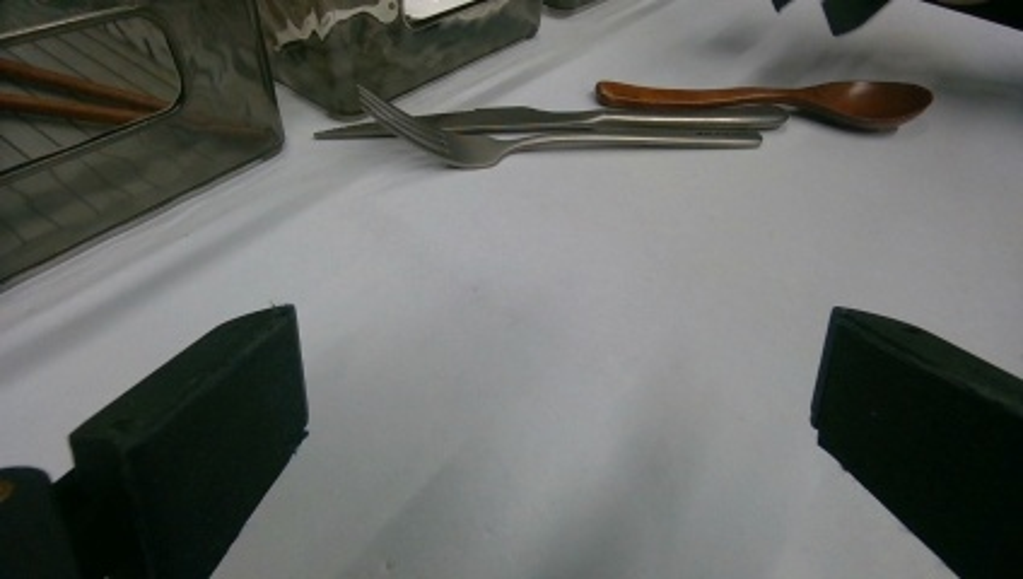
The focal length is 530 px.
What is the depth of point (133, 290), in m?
0.157
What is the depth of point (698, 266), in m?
0.194
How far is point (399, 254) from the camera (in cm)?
18.0
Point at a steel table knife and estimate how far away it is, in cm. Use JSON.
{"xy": [758, 117], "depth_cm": 26.4}
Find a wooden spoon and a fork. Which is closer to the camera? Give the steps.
Wooden spoon: at (867, 104), depth ≈ 27.1 cm
Fork: at (471, 150), depth ≈ 21.9 cm
Depths: 21.9 < 27.1
Closer: fork
